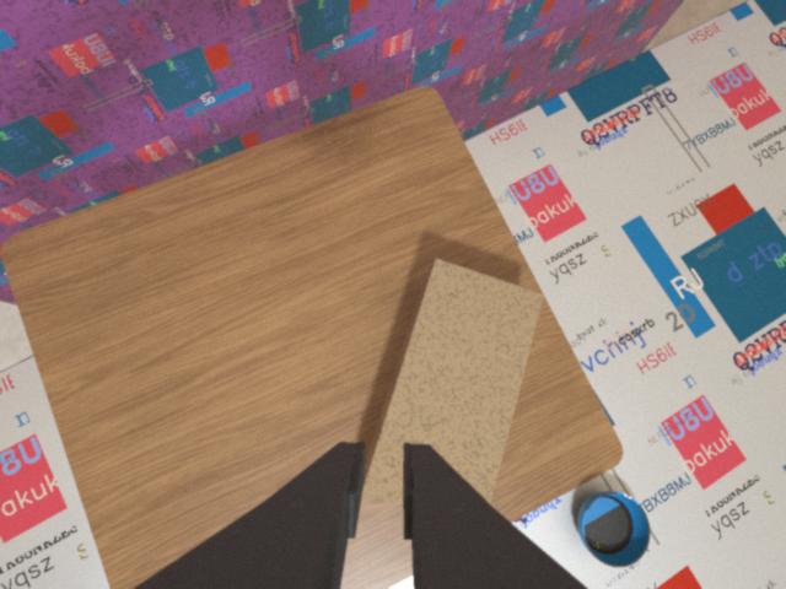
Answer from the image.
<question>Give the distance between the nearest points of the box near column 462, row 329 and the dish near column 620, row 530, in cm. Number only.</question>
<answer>8.9</answer>
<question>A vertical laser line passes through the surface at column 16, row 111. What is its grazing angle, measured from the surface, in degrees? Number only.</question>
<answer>0</answer>
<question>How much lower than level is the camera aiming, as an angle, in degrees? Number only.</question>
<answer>77</answer>
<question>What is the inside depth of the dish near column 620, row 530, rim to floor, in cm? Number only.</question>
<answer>2.0</answer>
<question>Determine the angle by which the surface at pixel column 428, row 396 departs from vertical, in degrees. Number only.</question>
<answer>90</answer>
